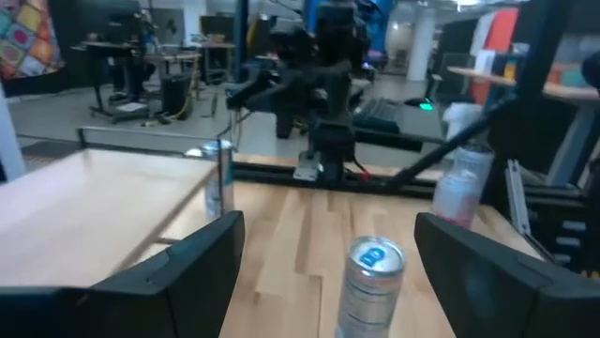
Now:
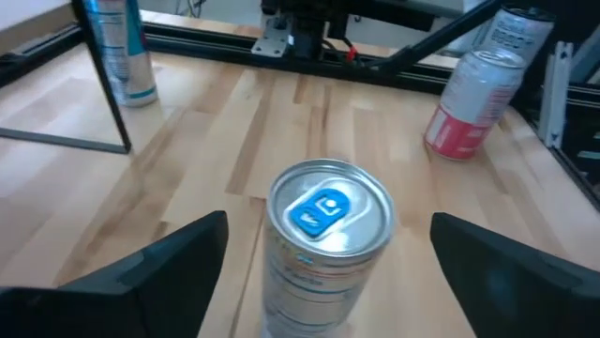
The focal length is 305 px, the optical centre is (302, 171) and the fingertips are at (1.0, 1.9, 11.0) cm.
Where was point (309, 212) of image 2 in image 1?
[366, 256]
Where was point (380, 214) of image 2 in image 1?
[398, 257]
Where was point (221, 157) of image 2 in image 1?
[286, 250]
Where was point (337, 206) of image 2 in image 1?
[379, 253]
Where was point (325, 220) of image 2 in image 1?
[374, 259]
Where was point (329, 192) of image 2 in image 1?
[374, 248]
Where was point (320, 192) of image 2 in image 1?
[370, 248]
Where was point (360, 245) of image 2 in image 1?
[391, 269]
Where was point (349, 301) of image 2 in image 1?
[389, 306]
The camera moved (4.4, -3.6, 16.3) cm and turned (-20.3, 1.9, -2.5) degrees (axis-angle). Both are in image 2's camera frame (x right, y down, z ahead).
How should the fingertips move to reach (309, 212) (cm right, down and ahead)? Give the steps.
Match in image 1: (366, 256)
Lens distortion: small
Corrected for the turn = (366, 256) rotated by (20.3, -1.9, 2.5) degrees = (352, 148)
Disparity in y = 148 - 212 = -64 px
Pixels from centre = 148 - 171 = -23 px
Depth = (focal length × move down - pixels from centre × move ahead) / disparity = (305 × (-3.6) - (-23) × 16.3) / (-64) = (-1098 - (-374.9)) / (-64) = -723.1 / (-64) = 11.3 cm
Right of the camera = (x - centre x) × depth / focal length = (309 - 302) × 11.3 / 305 = 0.3 cm
Down from the camera = (y - centre y) × depth / focal length = (212 - 171) × 11.3 / 305 = 1.5 cm
From the fingertips = (right, down, depth) - fingertips = (0.3, 1.5, 11.3) - (1.0, 1.9, 11.0) = (-0.7, -0.4, 0.3) cm
Between the fingers? yes
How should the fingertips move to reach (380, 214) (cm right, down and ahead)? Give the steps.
Match in image 1: (398, 257)
Lens distortion: small
Corrected for the turn = (398, 257) rotated by (20.3, -1.9, 2.5) degrees = (382, 150)
Disparity in y = 150 - 214 = -64 px
Pixels from centre = 150 - 171 = -21 px
Depth = (focal length × move down - pixels from centre × move ahead) / disparity = (305 × (-3.6) - (-21) × 16.3) / (-64) = (-1098 - (-342.3)) / (-64) = -755.7 / (-64) = 11.8 cm
Right of the camera = (x - centre x) × depth / focal length = (380 - 302) × 11.8 / 305 = 3.0 cm
Down from the camera = (y - centre y) × depth / focal length = (214 - 171) × 11.8 / 305 = 1.7 cm
From the fingertips = (right, down, depth) - fingertips = (3.0, 1.7, 11.8) - (1.0, 1.9, 11.0) = (2.0, -0.2, 0.8) cm
Between the fingers? maybe
